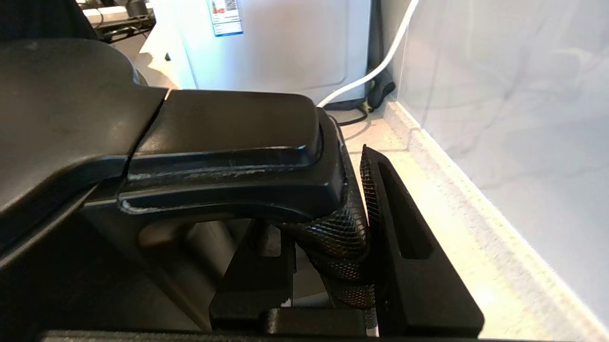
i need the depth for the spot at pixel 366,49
0.567 m

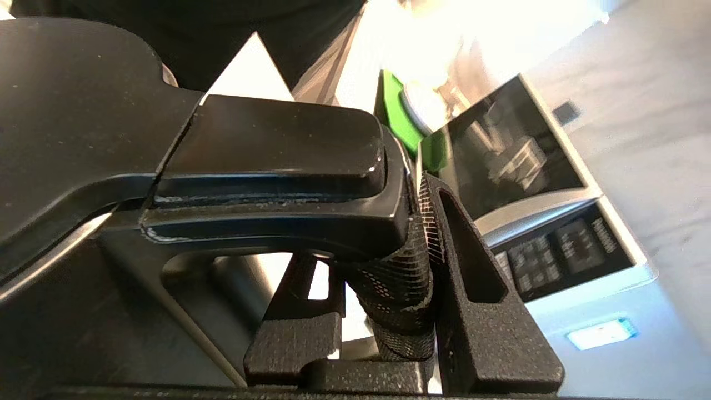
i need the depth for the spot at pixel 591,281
0.354 m

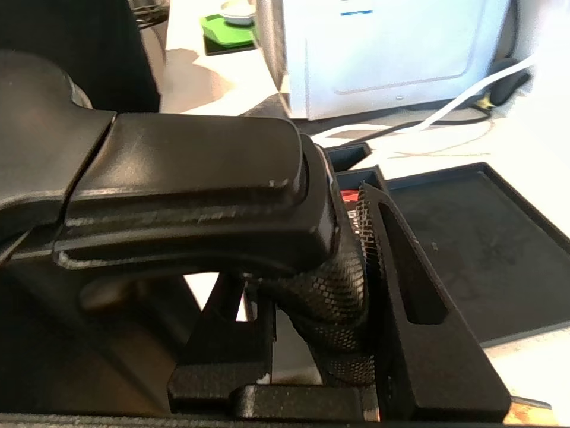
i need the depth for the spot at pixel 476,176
0.524 m

